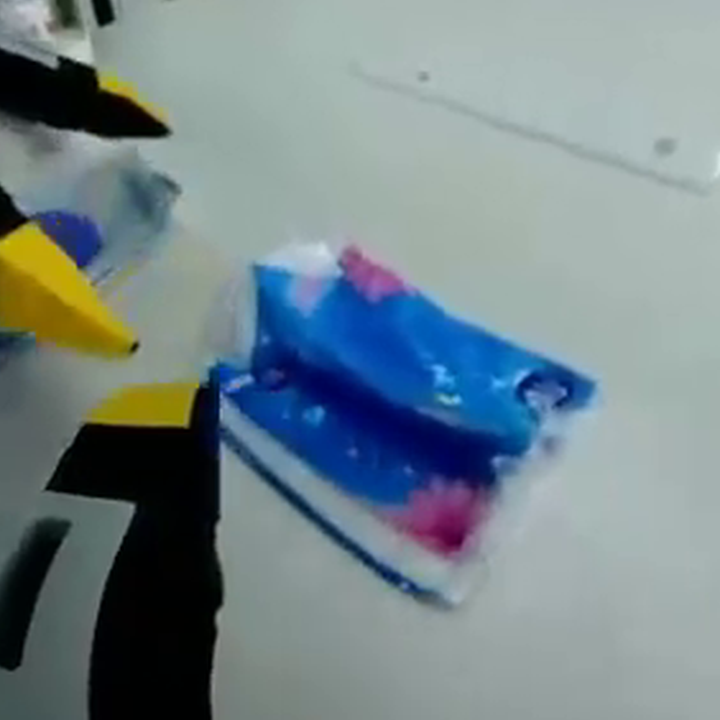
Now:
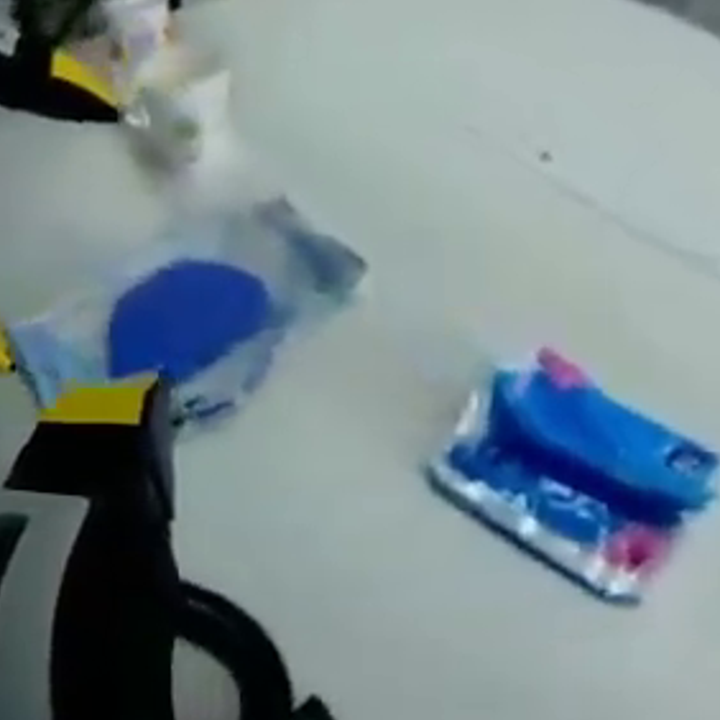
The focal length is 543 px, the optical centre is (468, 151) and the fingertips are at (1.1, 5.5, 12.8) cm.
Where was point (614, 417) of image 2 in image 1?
[438, 334]
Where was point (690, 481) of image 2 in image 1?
[544, 419]
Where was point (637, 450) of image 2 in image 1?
[469, 378]
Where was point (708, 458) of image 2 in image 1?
[581, 386]
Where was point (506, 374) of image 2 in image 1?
[278, 274]
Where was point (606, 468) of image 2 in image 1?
[412, 401]
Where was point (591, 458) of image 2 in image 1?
[390, 386]
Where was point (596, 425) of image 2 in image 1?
[406, 343]
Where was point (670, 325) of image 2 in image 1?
[550, 228]
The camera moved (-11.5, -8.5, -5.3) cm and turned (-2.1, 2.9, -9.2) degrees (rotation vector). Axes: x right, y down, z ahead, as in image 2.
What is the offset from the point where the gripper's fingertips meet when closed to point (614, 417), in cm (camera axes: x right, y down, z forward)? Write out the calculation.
Match in image 1: (438, 334)
Lens distortion: too large to triangulate
Depth by eye: about 26.8 cm
Right of the camera: about 8.1 cm
Down from the camera: about 14.8 cm
From the fingertips = (right, down, depth) - fingertips = (8.1, 14.8, 26.8) - (1.1, 5.5, 12.8) = (7.0, 9.3, 14.0) cm
Between the fingers? no
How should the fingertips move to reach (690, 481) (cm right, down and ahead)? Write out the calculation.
Match in image 1: (544, 419)
Lens distortion: too large to triangulate
Depth by eye: about 23.4 cm
Right of the camera: about 11.9 cm
Down from the camera: about 17.7 cm
From the fingertips = (right, down, depth) - fingertips = (11.9, 17.7, 23.4) - (1.1, 5.5, 12.8) = (10.8, 12.2, 10.6) cm
Between the fingers? no
